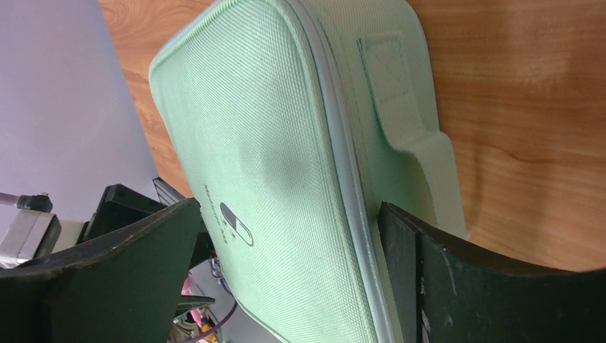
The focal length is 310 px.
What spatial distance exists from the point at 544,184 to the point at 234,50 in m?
0.17

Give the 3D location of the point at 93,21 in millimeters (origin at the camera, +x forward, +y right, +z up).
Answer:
(651, -442, 318)

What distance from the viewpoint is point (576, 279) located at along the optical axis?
0.136 ft

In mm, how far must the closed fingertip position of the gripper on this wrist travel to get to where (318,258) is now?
31

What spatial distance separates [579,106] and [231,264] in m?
0.26

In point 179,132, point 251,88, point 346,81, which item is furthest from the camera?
point 179,132

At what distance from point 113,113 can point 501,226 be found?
2.630 feet

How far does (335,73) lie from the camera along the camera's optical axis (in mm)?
118

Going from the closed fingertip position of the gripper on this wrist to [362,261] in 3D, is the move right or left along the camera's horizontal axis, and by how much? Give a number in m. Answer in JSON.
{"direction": "right", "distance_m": 0.034}

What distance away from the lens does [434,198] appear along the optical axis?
148 millimetres

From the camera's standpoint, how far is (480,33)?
0.501 feet

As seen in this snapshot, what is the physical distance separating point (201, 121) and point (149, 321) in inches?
5.24

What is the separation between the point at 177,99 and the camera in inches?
8.80

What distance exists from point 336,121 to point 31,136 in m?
0.78

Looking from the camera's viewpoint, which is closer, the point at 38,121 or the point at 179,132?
the point at 179,132

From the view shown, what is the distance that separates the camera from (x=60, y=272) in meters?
0.06

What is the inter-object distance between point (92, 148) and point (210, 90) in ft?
2.29

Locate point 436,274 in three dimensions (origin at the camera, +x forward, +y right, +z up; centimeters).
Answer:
(8.3, 3.8, -2.9)

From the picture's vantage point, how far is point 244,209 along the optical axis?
201mm

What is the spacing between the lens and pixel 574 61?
5.17 inches

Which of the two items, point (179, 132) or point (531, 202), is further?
point (179, 132)

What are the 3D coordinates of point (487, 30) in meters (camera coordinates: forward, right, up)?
(0.150, 0.093, 0.069)

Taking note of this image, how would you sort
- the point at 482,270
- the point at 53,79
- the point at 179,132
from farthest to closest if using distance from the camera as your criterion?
the point at 53,79 > the point at 179,132 > the point at 482,270

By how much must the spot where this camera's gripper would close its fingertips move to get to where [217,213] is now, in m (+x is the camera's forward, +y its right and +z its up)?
(0.098, -0.060, -0.017)

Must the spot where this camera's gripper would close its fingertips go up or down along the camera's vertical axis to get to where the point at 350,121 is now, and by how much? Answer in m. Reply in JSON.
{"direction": "up", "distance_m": 0.038}

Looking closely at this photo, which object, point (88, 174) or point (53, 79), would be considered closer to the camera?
point (53, 79)

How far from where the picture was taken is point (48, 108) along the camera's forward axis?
64.4cm
